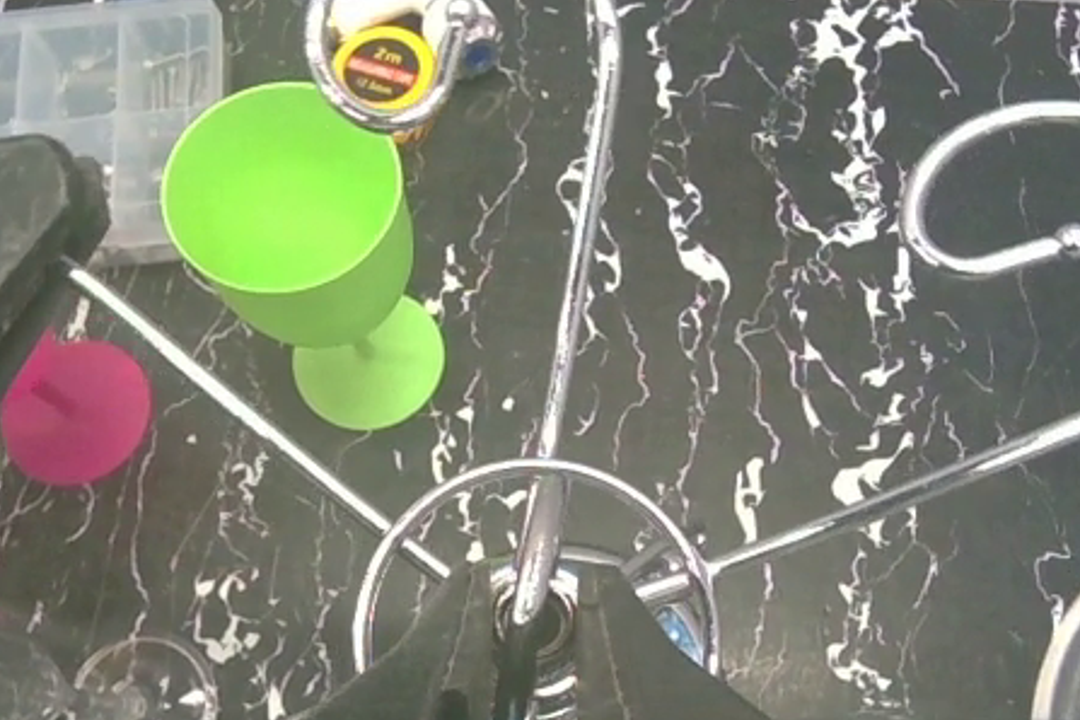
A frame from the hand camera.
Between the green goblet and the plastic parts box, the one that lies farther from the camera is the plastic parts box.
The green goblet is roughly 3 inches across.
